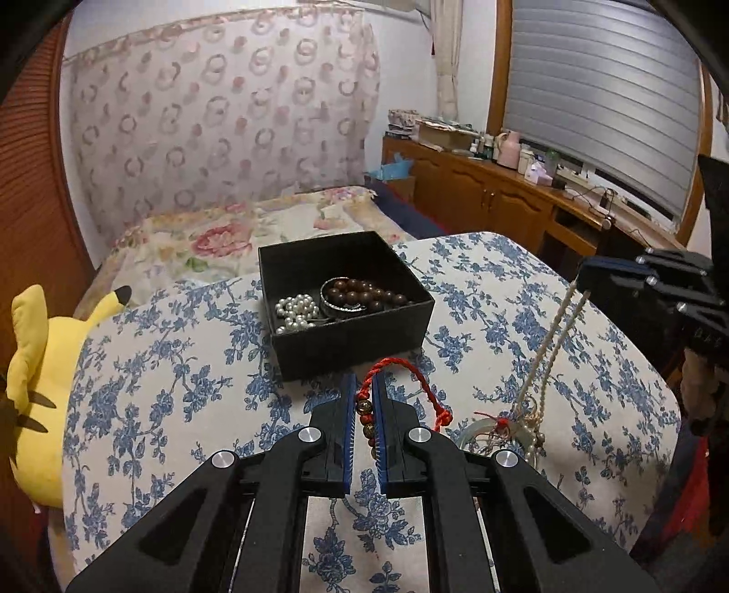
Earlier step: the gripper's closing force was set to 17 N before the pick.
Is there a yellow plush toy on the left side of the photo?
Yes, there is.

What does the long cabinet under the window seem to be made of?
Wood

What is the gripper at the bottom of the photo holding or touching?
It is holding a red braided cord with beads on it.

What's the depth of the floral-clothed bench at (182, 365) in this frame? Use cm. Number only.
21.8

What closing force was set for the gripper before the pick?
The closing force was set to 17 N.

